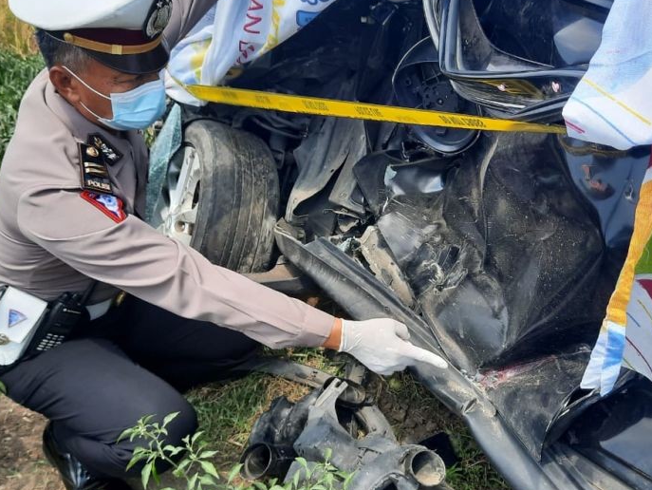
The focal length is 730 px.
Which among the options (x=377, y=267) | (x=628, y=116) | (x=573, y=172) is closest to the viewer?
(x=628, y=116)

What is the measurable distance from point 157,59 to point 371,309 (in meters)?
1.05

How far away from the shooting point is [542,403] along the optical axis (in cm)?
194

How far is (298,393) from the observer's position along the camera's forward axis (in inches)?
109

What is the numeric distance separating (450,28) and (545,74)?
0.43 meters

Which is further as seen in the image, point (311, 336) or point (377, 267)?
point (377, 267)

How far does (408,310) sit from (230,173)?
3.23 ft

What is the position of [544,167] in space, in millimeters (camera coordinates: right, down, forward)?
(607, -215, 2026)

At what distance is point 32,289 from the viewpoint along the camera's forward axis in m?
2.29

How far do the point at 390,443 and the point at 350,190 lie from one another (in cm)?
100

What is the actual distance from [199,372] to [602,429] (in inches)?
59.6

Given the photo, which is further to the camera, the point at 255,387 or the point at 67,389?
the point at 255,387

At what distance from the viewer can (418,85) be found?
2.54 m

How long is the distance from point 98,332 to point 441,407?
4.09 ft

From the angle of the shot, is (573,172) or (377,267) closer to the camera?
(573,172)

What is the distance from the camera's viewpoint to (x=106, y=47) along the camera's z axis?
2.02 m

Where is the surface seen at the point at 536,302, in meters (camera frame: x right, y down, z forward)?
(0.59, 0.16, 2.05)

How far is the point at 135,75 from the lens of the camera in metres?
2.12

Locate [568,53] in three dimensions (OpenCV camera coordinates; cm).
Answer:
(63, -50, 190)

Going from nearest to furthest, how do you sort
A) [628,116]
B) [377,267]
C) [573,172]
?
[628,116] < [573,172] < [377,267]

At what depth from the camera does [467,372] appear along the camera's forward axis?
2.15m

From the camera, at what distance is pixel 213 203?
2881 millimetres

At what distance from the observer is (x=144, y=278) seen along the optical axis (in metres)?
2.05
